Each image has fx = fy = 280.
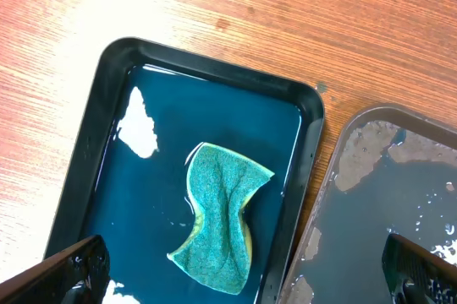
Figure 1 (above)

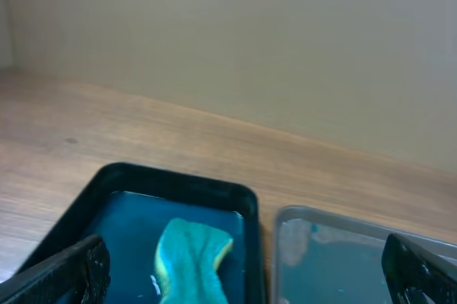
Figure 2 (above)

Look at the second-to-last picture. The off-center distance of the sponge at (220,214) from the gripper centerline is two centimetres to the left.
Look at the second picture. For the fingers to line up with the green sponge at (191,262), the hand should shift five centimetres to the left.
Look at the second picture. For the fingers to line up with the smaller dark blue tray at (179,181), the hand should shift eight centimetres to the left.
